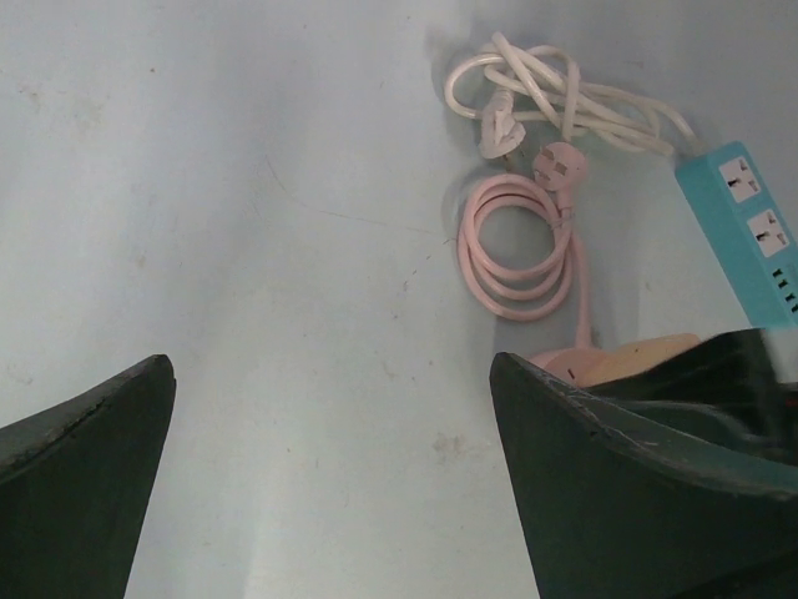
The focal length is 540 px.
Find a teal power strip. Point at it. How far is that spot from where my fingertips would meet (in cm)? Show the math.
Where the fingertips would meet: at (331, 364), depth ≈ 14.9 cm
Teal power strip: at (778, 292), depth ≈ 42.6 cm
Forward = object depth - fingertip depth = 42.6 - 14.9 = 27.7 cm
Right of the fingertips ≈ 35.5 cm
Down from the fingertips ≈ -2.4 cm
Total distance = √(forward² + right² + down²) = √(27.7² + 35.5² + (-2.4)²) = 45.1 cm
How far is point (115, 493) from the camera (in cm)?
11.0
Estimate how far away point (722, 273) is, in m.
0.454
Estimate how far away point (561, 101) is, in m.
0.387
